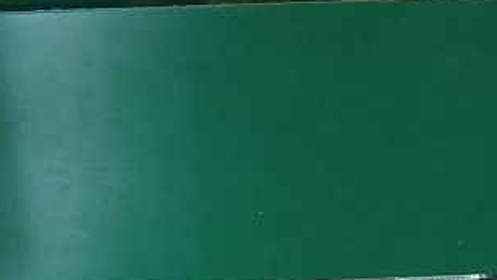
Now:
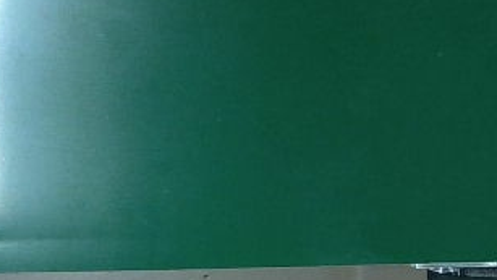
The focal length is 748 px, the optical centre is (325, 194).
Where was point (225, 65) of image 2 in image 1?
[210, 86]
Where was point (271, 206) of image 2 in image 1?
[257, 223]
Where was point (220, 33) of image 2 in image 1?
[205, 55]
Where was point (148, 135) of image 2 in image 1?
[135, 156]
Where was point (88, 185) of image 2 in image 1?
[76, 206]
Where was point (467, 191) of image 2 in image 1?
[449, 206]
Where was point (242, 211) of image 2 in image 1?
[228, 229]
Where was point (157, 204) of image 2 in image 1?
[145, 224]
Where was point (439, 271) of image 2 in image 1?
out of view
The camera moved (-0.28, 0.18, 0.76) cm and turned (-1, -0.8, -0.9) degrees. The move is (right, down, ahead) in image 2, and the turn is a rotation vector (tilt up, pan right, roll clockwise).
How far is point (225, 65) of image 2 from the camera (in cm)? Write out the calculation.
Match in image 1: (210, 86)
Lens distortion: small
Without the rotation = (210, 86) rotated by (1, 0.8, 0.9) degrees = (222, 71)
Shift in y = 71 − 65 = 6 px, too small to triangulate
Depth by eye ≈ 38.0 cm
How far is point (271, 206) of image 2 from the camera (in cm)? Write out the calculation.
Match in image 1: (257, 223)
Lens distortion: small
Without the rotation = (257, 223) rotated by (1, 0.8, 0.9) degrees = (267, 209)
Shift in x = 267 − 271 = -4 px, too small to triangulate
Depth by eye ≈ 39.6 cm
